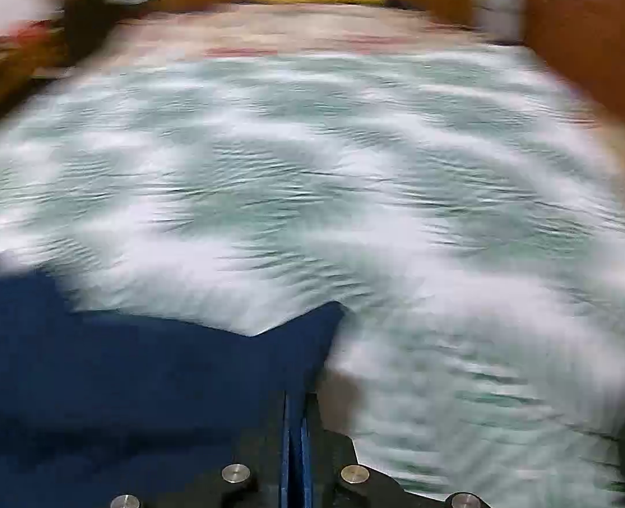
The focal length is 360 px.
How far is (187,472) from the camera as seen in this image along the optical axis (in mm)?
131

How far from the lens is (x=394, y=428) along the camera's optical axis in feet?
0.488

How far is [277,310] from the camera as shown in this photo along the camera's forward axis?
0.661 ft

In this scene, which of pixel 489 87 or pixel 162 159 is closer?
pixel 162 159

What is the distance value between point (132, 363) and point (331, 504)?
0.151 metres

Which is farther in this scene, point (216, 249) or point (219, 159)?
point (219, 159)

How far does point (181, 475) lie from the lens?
0.130 m

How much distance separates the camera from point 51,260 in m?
0.244

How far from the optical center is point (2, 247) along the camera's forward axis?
0.264 metres

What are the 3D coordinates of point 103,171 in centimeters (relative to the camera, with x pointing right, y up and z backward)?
(-22.9, 10.1, -34.5)

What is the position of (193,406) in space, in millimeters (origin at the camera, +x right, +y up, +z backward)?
(-59, -73, -158)

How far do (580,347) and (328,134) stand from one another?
0.983 ft

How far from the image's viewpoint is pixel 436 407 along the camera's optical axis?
0.507 feet

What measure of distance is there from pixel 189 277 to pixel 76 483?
0.145 metres

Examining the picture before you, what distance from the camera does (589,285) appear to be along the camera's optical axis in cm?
20.0

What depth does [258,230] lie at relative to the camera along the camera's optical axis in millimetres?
254

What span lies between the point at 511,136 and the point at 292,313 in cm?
32.5

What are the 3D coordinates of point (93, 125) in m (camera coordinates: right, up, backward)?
(-0.330, 0.214, -0.457)

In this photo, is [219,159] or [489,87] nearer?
[219,159]

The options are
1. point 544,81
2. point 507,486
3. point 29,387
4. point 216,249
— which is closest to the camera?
point 507,486

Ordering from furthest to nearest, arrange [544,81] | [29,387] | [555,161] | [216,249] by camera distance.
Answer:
[544,81]
[555,161]
[216,249]
[29,387]

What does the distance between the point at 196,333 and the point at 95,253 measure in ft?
0.429

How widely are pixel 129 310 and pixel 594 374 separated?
11.43 inches
